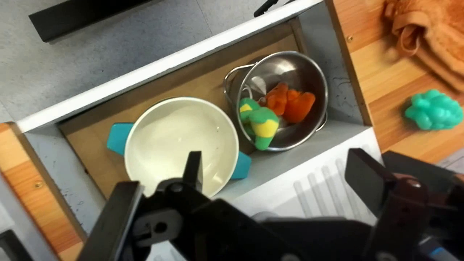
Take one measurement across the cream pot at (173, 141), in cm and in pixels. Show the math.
True span ≈ 12.3 cm
Opposite edges: (125, 146), (239, 147)
Span in the image = √((239 - 125)² + (147 - 146)²) = 114 px
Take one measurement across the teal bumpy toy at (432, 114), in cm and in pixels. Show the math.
True span ≈ 4.2 cm
Opposite edges: (424, 130), (445, 94)
Span in the image = √((445 - 424)² + (130 - 94)²) = 42 px
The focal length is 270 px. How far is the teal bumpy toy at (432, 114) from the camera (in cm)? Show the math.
Distance = focal length × true span / span in the image = 270 × 4.2 / 42 = 27.0 cm
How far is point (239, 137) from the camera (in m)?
0.38
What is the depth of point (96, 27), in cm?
73.3
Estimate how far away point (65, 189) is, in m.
0.27
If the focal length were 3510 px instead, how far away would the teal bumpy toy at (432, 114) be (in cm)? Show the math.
Distance = focal length × true span / span in the image = 3510 × 4.2 / 42 = 351.0 cm
